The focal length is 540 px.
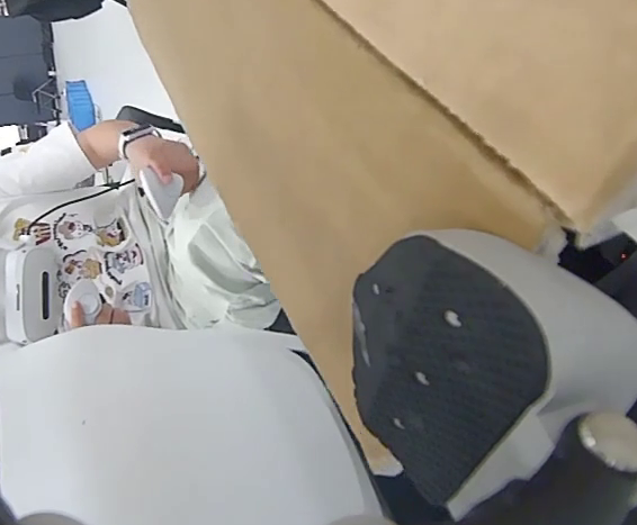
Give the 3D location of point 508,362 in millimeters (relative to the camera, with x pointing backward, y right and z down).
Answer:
(-85, 27, 14)

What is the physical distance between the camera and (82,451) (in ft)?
0.784

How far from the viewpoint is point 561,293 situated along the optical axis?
0.278 ft

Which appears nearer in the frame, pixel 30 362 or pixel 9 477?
pixel 9 477

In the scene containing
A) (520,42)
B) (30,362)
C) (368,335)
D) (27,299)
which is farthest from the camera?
(27,299)

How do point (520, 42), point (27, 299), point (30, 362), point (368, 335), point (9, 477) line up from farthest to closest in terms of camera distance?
point (27, 299) → point (30, 362) → point (9, 477) → point (368, 335) → point (520, 42)

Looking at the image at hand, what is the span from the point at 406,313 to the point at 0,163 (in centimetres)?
99.5

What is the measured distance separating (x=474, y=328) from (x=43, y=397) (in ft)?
0.766

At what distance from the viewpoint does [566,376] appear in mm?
81

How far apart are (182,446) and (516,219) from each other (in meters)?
0.218

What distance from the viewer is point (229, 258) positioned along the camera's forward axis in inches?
26.47

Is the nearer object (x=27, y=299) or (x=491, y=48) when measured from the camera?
(x=491, y=48)

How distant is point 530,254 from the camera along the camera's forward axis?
0.295 feet

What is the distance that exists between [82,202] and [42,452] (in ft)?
2.514

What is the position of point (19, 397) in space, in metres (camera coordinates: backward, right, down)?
(-0.248, -0.146, 0.067)

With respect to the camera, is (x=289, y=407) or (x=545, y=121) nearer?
(x=545, y=121)

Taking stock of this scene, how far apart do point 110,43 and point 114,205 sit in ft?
9.476

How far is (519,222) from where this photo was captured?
0.092 m

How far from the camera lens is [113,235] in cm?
91.7

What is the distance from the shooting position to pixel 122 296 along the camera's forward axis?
3.013 ft

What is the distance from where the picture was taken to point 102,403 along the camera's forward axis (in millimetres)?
257

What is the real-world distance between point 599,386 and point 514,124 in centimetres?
4.0

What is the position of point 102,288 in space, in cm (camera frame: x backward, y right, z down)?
(-90.8, -38.3, 4.7)
